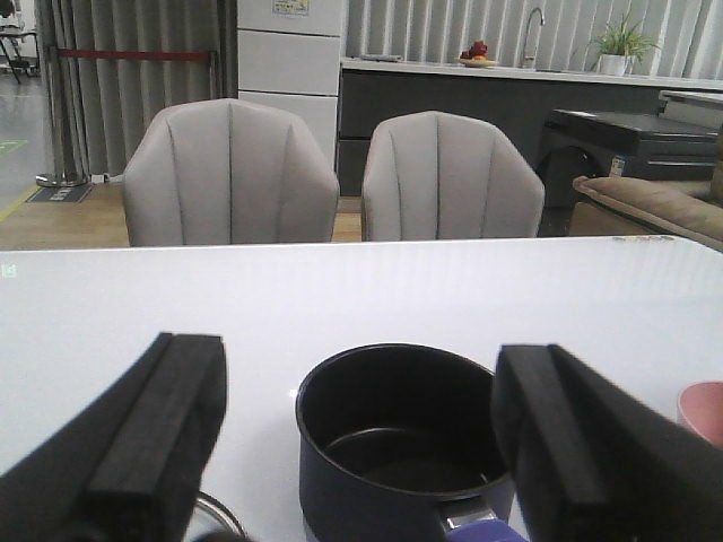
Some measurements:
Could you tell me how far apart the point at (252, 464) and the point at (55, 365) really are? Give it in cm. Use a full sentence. The actual distance between the point at (252, 464) and the point at (55, 365) is close to 25.5 centimetres.
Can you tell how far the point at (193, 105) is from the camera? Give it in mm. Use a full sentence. The point at (193, 105) appears at a camera distance of 1311 millimetres.
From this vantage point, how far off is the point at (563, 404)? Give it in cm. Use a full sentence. The distance between the lens and the point at (563, 404) is 9.1 centimetres.
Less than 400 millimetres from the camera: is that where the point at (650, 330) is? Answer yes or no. no
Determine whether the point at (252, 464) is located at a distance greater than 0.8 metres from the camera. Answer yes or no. no
